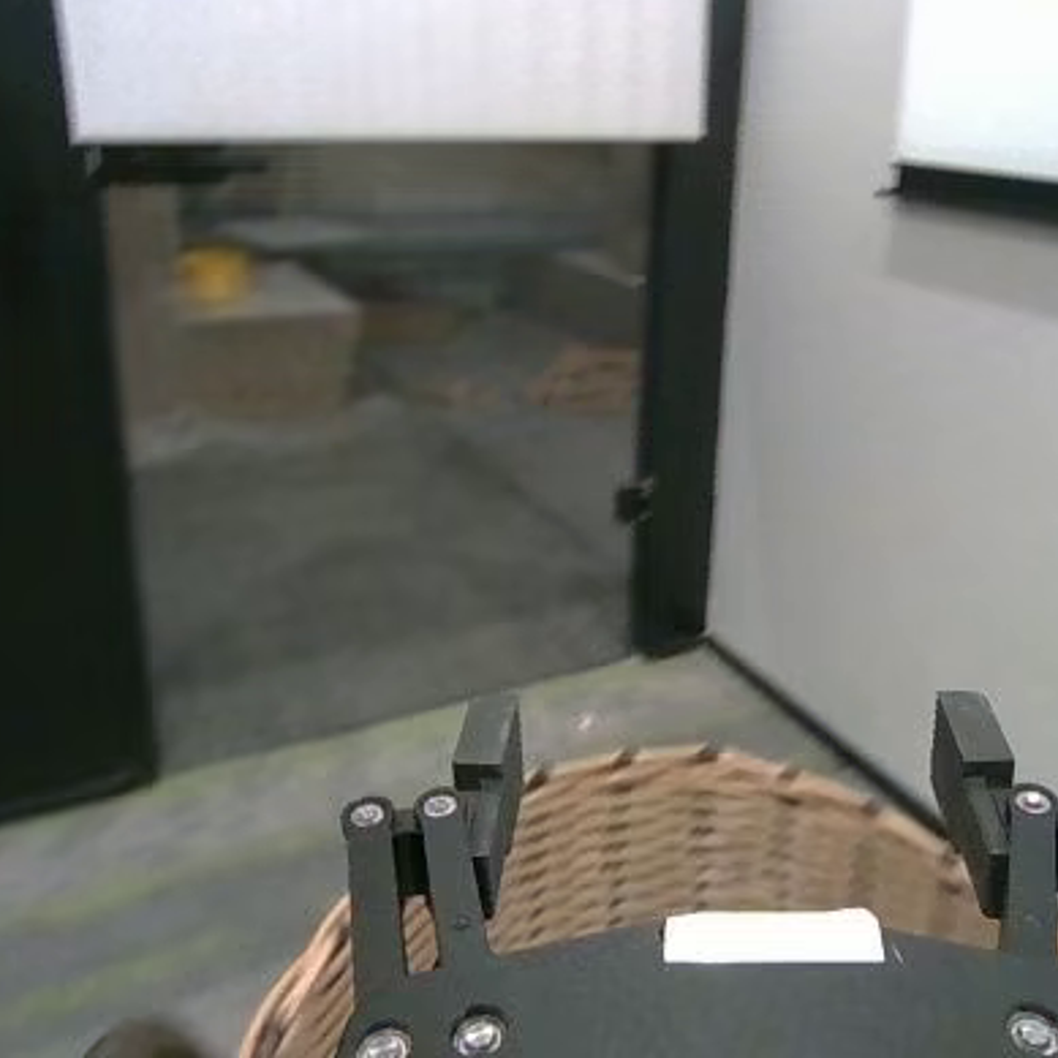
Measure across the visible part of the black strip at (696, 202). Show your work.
Actual span ~ 15.0 cm
Opposite edges: (654, 200), (732, 205)
Span in the image = sqrt((732 - 654)**2 + (205 - 200)**2) = 78 px
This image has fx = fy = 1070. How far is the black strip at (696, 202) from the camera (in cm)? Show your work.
Distance from the camera = focal length * actual span / span in the image = 1070 * 15.0 / 78 = 205.8 cm
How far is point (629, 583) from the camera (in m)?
2.153
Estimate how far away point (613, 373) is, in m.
1.997
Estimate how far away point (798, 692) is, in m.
1.984
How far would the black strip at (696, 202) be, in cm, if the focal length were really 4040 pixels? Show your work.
Distance from the camera = focal length * actual span / span in the image = 4040 * 15.0 / 78 = 776.9 cm
